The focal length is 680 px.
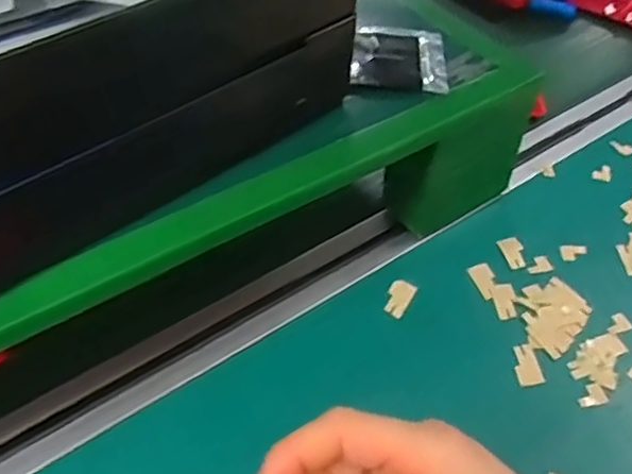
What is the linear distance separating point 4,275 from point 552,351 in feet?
1.026

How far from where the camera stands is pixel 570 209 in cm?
49.6

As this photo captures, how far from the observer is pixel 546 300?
44.0 cm

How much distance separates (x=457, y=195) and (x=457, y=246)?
3.6cm

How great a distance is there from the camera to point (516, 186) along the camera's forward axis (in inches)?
20.02

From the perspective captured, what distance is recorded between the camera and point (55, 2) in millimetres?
298

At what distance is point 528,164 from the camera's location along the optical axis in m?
0.546

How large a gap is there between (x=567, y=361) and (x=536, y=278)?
64 mm

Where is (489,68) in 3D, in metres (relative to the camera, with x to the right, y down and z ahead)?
(0.110, -0.107, 0.425)

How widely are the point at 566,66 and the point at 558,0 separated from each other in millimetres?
73

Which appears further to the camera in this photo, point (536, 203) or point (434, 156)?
point (536, 203)

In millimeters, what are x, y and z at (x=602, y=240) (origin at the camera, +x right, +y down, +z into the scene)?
(206, 3, 477)

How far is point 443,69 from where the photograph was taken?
42.6 cm

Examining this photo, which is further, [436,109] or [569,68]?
[569,68]

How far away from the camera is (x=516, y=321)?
431 mm

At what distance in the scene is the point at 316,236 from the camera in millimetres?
618

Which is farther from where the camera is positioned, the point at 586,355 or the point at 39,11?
the point at 586,355

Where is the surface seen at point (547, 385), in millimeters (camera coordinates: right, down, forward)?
(140, 90, 402)

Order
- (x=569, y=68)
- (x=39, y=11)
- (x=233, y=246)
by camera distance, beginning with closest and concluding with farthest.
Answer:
1. (x=39, y=11)
2. (x=233, y=246)
3. (x=569, y=68)

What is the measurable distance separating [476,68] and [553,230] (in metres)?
0.136

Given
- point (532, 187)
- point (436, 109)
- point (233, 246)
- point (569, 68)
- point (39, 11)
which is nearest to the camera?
point (39, 11)

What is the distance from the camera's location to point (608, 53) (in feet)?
2.310

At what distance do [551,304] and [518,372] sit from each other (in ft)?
0.192
